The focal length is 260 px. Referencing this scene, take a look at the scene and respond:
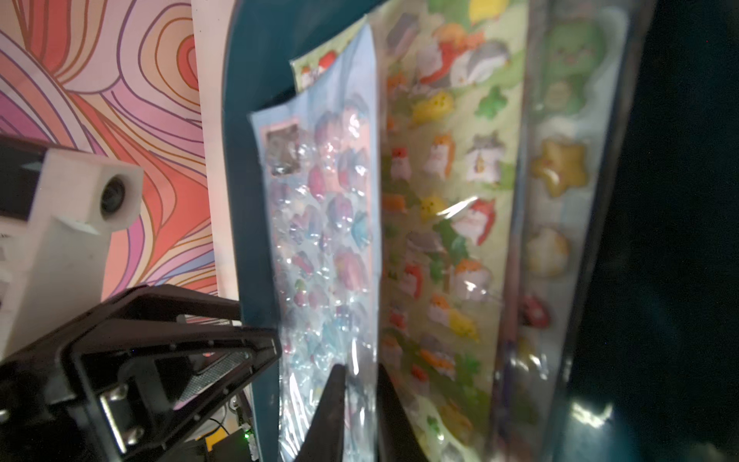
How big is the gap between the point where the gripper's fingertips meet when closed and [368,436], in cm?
1.7

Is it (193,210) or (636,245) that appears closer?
(636,245)

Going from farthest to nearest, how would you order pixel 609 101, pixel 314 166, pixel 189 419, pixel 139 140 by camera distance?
pixel 139 140
pixel 189 419
pixel 314 166
pixel 609 101

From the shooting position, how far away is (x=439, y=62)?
0.226 feet

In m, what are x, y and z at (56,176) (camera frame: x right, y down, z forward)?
(-0.134, -0.023, 0.115)

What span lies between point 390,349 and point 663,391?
7.9 centimetres

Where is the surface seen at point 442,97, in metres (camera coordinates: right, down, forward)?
(0.023, -0.034, 0.070)

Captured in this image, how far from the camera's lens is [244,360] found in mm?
141

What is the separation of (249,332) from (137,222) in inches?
20.95

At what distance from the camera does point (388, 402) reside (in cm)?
7.3

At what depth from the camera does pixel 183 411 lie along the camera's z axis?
130 mm

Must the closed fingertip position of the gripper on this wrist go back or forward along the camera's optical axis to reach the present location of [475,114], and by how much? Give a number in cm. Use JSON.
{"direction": "back", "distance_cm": 3.0}

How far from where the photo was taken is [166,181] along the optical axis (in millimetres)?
521

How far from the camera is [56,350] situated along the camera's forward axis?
0.107 metres

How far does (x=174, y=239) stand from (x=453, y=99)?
2.113 feet

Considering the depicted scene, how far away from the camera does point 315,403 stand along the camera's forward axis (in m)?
0.133

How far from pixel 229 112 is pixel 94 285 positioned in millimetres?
119

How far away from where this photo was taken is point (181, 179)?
53.5 centimetres

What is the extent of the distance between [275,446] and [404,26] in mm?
215

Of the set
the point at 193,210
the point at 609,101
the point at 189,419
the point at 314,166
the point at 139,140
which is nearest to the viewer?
the point at 609,101

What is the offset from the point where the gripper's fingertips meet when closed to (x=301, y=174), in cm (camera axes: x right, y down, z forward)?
(-2.4, -7.3, 1.5)

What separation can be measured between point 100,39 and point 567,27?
0.644m

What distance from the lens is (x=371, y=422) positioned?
89 mm

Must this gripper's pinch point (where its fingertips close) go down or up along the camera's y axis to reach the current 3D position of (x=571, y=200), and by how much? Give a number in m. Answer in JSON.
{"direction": "up", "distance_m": 0.057}

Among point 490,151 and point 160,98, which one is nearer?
point 490,151

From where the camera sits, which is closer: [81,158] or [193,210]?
[81,158]

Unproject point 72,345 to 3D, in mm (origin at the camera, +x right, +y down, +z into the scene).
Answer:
(-121, 45, 109)
